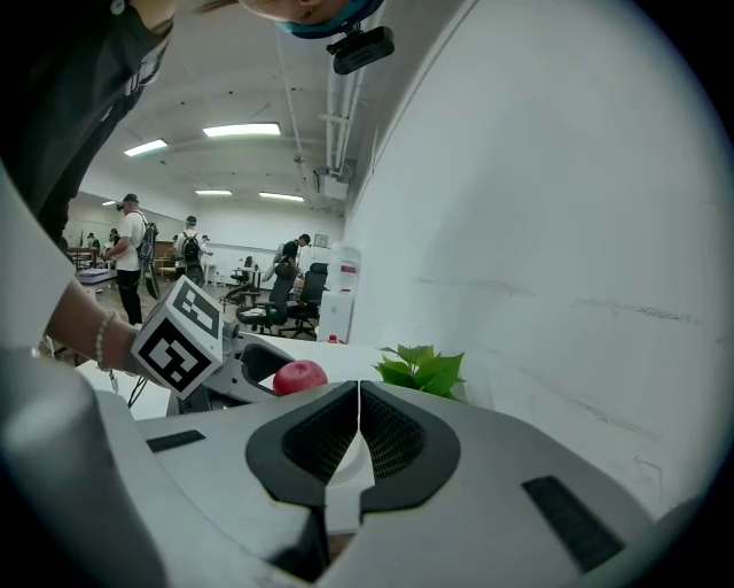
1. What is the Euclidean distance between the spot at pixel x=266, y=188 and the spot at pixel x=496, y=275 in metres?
Roughly 5.26 m.
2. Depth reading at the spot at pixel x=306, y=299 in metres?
Roughly 2.47 m.
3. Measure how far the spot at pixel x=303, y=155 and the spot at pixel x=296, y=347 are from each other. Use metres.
Roughly 3.66 m.
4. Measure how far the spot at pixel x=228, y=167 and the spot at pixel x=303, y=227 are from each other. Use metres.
Roughly 2.49 m.
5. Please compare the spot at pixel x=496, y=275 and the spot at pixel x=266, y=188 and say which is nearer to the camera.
The spot at pixel x=496, y=275.
